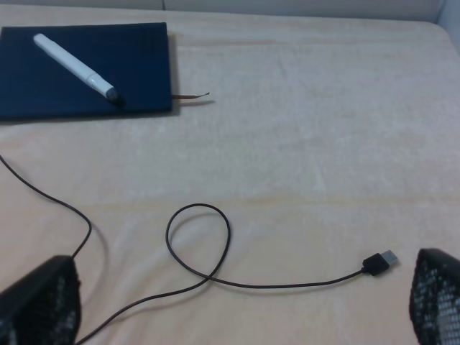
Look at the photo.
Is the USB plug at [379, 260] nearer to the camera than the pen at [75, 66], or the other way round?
That's the USB plug.
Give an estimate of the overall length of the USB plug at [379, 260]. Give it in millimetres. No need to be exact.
Roughly 33mm.
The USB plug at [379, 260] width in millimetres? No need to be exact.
16mm, roughly.
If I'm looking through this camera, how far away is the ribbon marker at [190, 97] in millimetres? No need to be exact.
The camera is 524mm from the ribbon marker at [190, 97].
